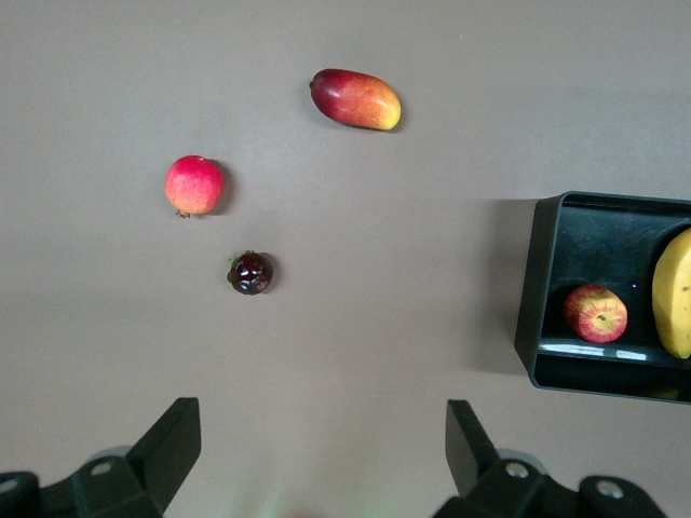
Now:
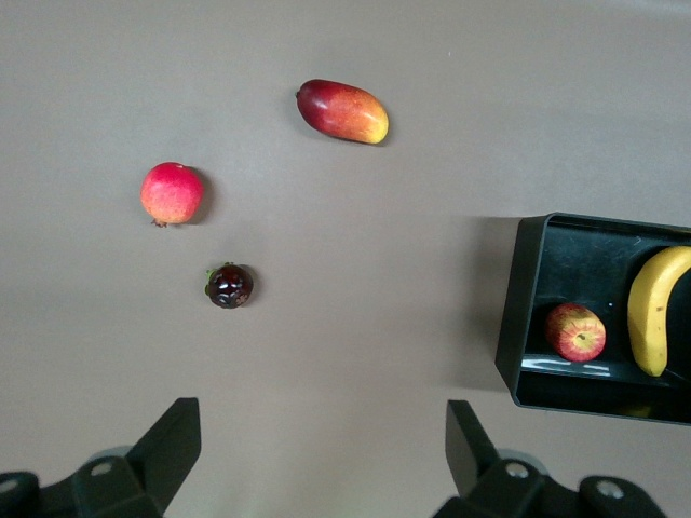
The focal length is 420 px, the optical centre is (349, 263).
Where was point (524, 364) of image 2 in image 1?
[542, 346]
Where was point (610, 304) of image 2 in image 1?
[634, 286]
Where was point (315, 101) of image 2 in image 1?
[328, 90]
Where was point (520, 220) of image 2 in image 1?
[537, 202]
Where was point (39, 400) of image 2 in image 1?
[79, 384]
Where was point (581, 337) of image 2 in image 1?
[601, 318]
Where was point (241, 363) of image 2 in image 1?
[263, 348]
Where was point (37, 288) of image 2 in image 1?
[74, 279]
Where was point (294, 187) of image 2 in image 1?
[310, 175]
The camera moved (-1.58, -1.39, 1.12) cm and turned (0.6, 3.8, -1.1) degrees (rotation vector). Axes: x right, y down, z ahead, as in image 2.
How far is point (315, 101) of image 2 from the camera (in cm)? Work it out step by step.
Same point in image 1: (328, 90)
Lens distortion: small
With the camera's turn undone = (328, 90) rotated by (-0.6, -3.8, 1.1) degrees = (303, 94)
Shift in x = 303 - 315 = -12 px
Pixels from centre = 303 - 349 = -46 px
Depth = (focal length * move right - pixels from centre * move ahead) / shift = (420 * (-1.58) - (-46) * 1.12) / (-12) = (-663.6 - (-51.52)) / (-12) = -612.08 / (-12) = 51.0 cm
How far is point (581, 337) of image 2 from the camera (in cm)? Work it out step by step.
Same point in image 1: (601, 318)
Lens distortion: small
With the camera's turn undone = (601, 318) rotated by (-0.6, -3.8, 1.1) degrees = (564, 325)
Shift in x = 564 - 581 = -17 px
Pixels from centre = 564 - 349 = 215 px
Depth = (focal length * move right - pixels from centre * move ahead) / shift = (420 * (-1.58) - 215 * 1.12) / (-17) = (-663.6 - 240.8) / (-17) = -904.4 / (-17) = 53.2 cm
